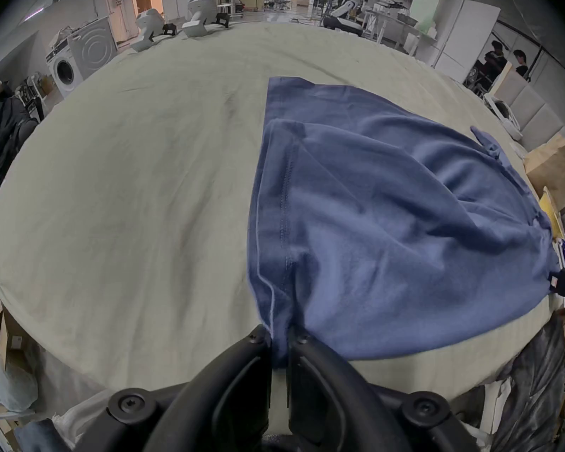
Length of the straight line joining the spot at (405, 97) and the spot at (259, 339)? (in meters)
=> 0.458 m.
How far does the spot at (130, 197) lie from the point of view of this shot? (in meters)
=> 0.143 m.
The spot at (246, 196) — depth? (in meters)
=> 0.152 m.
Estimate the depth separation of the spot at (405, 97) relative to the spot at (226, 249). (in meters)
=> 0.162 m.
